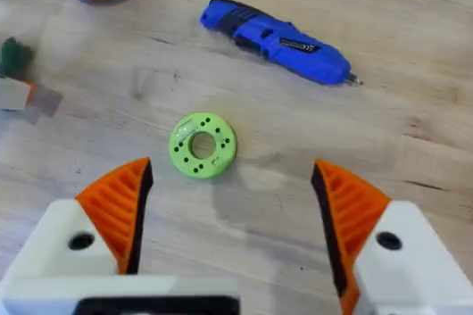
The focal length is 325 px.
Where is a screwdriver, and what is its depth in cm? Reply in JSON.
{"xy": [277, 40], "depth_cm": 40.8}
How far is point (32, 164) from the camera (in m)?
0.476
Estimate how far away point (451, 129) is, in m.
0.435
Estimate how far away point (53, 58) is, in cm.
47.3
